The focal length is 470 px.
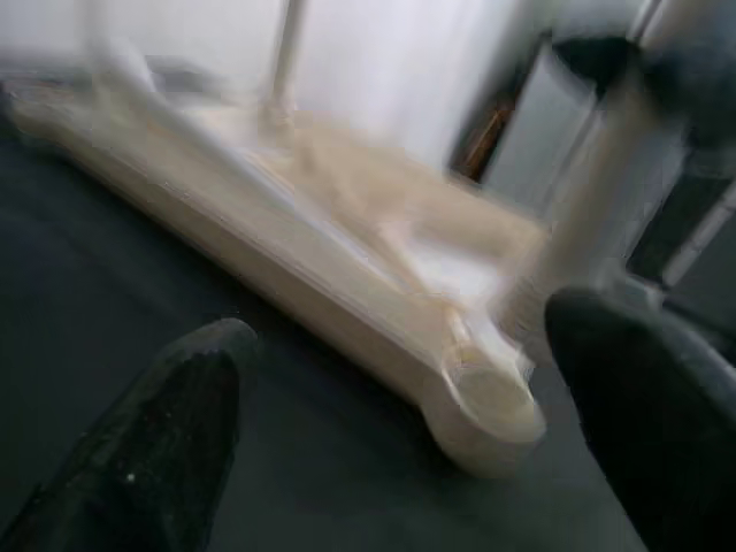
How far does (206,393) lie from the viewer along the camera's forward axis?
0.073 metres

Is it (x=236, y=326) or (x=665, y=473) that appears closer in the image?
(x=665, y=473)

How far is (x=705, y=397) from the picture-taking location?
0.200ft

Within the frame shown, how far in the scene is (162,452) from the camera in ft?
0.199

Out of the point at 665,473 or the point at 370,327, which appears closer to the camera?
the point at 665,473

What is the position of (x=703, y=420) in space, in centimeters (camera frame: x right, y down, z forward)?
(4.3, 1.9, 6.0)

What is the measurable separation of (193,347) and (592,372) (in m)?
0.069

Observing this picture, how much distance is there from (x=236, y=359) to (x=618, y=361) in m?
0.066

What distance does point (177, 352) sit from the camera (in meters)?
0.075

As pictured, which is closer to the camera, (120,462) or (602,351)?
(120,462)

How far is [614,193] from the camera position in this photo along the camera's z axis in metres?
0.212

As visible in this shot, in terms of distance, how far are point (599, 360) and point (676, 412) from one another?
17 mm

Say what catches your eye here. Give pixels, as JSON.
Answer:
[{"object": "corner socket", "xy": [488, 409]}]

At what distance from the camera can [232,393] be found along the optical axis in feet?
0.275

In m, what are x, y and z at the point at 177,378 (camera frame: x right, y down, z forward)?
(-0.029, 0.015, 0.069)

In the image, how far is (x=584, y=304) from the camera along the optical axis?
3.55 inches

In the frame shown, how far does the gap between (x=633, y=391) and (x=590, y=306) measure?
2.0 cm

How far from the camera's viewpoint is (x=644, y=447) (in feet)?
0.228
